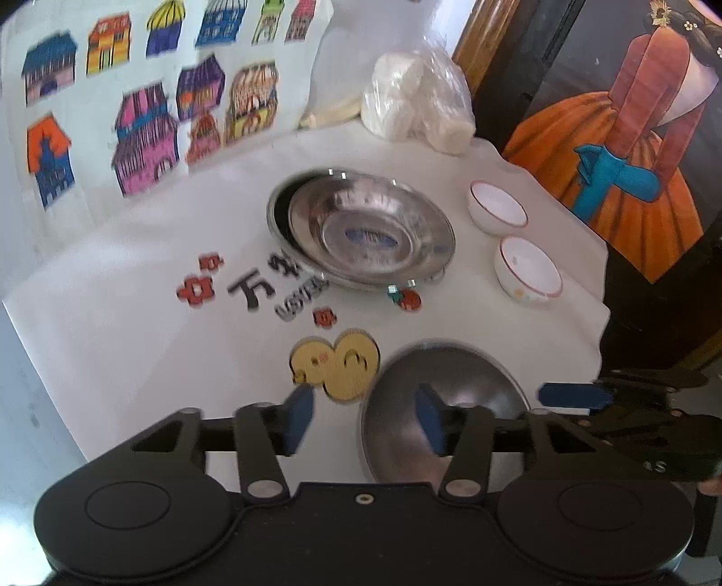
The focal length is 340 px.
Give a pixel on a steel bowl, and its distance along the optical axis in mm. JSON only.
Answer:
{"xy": [444, 368], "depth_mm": 200}

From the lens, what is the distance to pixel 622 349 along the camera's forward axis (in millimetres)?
898

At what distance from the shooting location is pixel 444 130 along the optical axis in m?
0.473

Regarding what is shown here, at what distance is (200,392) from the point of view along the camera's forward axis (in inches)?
7.96

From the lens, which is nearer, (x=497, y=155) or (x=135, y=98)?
(x=135, y=98)

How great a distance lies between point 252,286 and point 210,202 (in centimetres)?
11.5

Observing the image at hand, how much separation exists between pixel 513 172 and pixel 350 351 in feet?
1.699

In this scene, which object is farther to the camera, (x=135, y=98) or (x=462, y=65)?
(x=462, y=65)

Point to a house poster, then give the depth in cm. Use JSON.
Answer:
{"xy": [135, 113], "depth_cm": 20.9}

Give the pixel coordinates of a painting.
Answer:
[632,135]

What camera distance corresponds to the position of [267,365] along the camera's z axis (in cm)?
22.9

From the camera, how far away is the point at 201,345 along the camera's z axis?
8.68 inches

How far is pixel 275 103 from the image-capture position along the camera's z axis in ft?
1.168

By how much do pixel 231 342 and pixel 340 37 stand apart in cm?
42.4

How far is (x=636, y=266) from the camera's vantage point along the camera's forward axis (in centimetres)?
73.7

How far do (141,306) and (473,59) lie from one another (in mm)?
689

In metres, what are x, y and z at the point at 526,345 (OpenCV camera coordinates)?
(0.165, 0.036, 0.314)

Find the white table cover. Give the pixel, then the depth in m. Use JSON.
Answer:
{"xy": [135, 338], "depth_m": 0.205}

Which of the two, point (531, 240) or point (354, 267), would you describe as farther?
point (531, 240)

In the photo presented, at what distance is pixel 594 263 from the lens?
472mm

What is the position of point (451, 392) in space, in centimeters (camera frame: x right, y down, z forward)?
(5.4, 5.1, 19.9)
